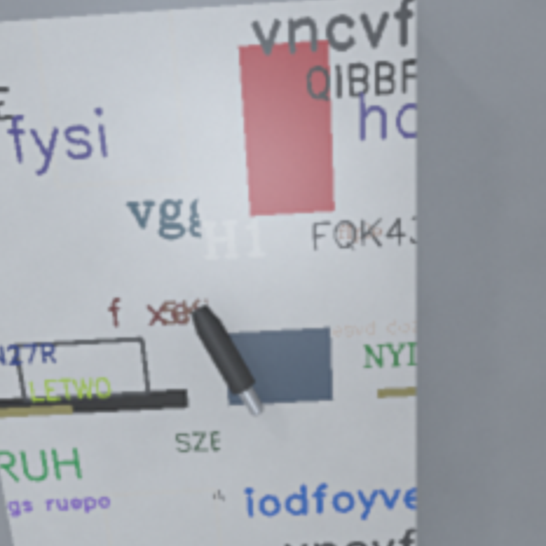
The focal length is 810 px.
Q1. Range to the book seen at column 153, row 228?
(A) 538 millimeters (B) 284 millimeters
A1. (B) 284 millimeters

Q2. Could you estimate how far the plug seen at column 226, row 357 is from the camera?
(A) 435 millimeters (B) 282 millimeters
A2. (B) 282 millimeters

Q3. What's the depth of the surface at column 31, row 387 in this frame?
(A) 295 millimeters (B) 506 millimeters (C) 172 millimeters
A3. (A) 295 millimeters

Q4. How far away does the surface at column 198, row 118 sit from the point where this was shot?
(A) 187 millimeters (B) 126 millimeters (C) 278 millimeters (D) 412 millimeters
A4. (C) 278 millimeters

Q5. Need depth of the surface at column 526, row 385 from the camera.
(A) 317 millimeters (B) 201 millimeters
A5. (A) 317 millimeters

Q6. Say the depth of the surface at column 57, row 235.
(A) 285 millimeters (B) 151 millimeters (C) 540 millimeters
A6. (A) 285 millimeters

